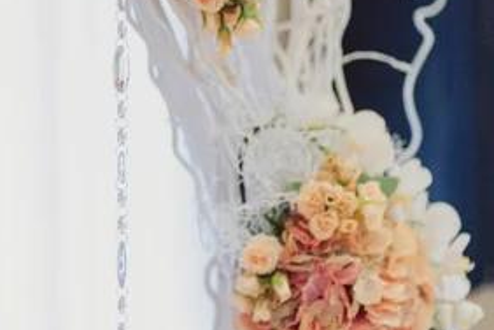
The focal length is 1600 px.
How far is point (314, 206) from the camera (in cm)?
174.8
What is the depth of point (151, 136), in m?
2.165
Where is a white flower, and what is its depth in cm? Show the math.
Pixel: (366, 141)
Opposite edges: (351, 114), (384, 171)
Apparent size = √((384 - 351)² + (171 - 114)²) = 66 px
Physical size ≈ 7.5 cm
Distance from the camera = focal length × physical size / apparent size = 1600 × 7.5 / 66 = 181.8 cm
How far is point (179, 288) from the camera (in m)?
2.175
